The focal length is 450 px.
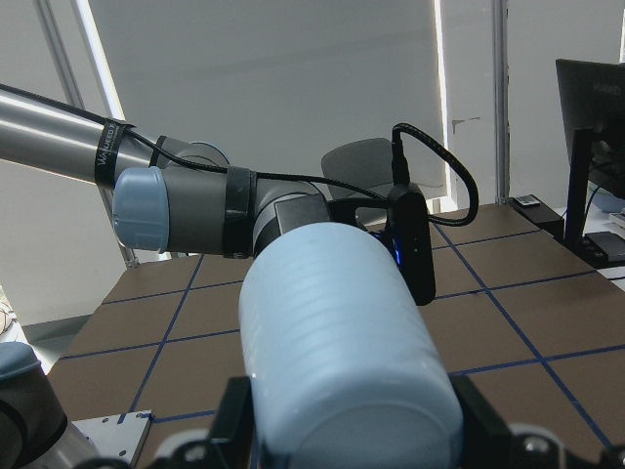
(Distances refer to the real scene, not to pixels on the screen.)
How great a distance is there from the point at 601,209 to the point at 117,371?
1340mm

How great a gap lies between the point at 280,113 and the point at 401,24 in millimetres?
685

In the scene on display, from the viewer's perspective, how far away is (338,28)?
205.3 cm

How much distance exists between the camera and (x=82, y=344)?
1.059 metres

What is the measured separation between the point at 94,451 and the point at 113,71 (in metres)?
1.842

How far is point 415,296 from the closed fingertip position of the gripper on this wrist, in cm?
18.0

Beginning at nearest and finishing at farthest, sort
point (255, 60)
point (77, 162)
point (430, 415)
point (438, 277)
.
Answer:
point (430, 415)
point (77, 162)
point (438, 277)
point (255, 60)

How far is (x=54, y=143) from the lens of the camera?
0.468m

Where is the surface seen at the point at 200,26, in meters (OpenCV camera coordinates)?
(-0.506, -0.924, 2.018)

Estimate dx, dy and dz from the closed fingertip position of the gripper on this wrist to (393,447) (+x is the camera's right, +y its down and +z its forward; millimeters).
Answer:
(10, 0, -36)

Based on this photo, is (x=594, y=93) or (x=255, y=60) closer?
(x=594, y=93)

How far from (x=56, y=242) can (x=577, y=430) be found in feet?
8.720

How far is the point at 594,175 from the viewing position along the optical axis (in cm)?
117.4

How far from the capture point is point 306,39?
2.062m

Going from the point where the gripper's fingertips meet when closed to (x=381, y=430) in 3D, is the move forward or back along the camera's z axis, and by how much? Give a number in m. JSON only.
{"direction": "back", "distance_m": 0.039}

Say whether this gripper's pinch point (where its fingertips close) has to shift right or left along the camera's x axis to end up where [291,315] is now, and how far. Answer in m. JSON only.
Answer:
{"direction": "left", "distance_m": 0.019}

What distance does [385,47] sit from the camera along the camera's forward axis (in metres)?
2.095

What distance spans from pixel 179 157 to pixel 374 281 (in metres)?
0.365

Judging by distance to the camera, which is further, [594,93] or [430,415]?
[594,93]

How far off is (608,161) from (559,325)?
504mm

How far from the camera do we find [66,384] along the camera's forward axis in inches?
36.36

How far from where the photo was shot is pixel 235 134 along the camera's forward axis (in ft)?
7.361

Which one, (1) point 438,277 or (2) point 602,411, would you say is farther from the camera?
(1) point 438,277

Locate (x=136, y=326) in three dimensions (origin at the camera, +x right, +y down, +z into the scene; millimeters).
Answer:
(-429, 222, 1094)

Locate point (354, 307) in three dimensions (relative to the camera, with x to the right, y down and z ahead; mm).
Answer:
(13, 23, 142)

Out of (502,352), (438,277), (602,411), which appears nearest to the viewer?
(602,411)

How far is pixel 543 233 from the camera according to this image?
3.850 ft
